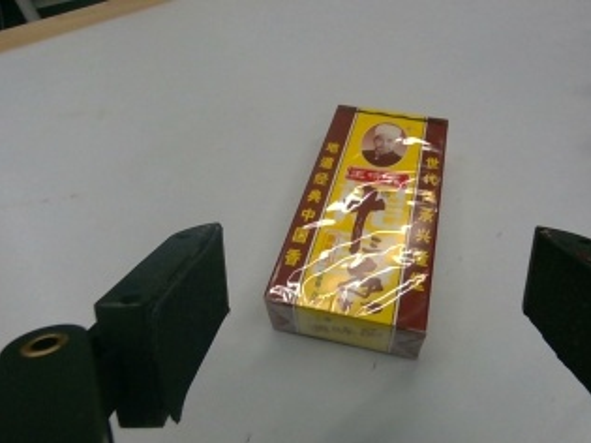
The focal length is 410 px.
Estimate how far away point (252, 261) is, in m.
0.183
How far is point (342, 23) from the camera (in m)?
0.323
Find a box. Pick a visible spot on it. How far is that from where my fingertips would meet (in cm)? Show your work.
Where the fingertips would meet: at (370, 252), depth: about 11.4 cm
Box: at (351, 280), depth: about 14.9 cm
Ahead = object depth - fingertip depth = 14.9 - 11.4 = 3.5 cm
Right of the fingertips: about -0.4 cm
Down from the fingertips: about 1.3 cm
Straight-line distance = sqrt(ahead^2 + right^2 + down^2) = sqrt(3.5^2 + (-0.4)^2 + 1.3^2) = 3.8 cm
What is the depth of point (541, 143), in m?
0.232
